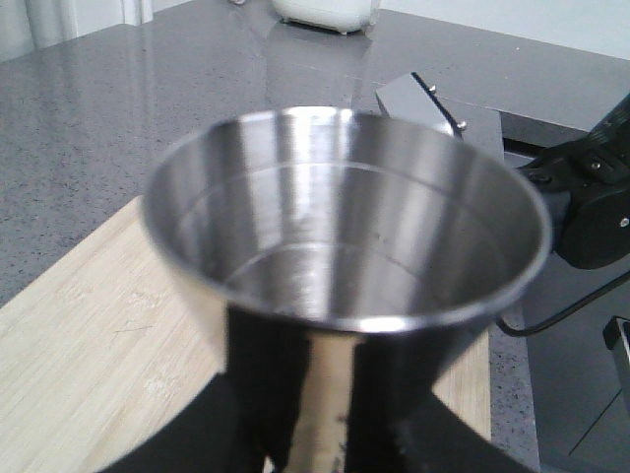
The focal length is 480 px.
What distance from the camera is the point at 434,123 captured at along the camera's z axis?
0.241 metres

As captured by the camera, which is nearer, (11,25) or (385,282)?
(385,282)

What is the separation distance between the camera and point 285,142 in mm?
106

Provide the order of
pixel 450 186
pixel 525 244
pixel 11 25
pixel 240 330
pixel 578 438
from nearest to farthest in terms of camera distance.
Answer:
pixel 240 330
pixel 525 244
pixel 450 186
pixel 11 25
pixel 578 438

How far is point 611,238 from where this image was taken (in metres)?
0.298

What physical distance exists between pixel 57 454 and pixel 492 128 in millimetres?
628

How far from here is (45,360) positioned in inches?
10.04

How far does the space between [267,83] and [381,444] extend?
666 mm

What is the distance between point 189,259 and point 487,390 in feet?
0.805

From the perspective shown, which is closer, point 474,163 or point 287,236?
point 474,163

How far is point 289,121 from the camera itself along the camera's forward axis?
0.343 feet

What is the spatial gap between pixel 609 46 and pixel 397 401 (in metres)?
1.406

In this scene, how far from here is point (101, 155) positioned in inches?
18.36

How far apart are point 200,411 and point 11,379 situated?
0.735 ft

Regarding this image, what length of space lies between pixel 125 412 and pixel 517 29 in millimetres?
1294

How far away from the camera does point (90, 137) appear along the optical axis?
0.492 metres

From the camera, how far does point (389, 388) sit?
0.062 metres

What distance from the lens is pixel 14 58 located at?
0.630 meters

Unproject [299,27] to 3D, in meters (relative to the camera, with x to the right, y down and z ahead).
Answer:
(-0.032, -0.385, 0.990)

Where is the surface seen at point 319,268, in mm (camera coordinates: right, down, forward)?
(1, 13, 118)

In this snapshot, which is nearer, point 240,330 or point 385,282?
point 240,330

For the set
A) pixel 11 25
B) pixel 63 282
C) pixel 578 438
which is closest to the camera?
pixel 63 282

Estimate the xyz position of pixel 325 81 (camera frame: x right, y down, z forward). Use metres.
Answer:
(0.015, -0.206, 0.741)
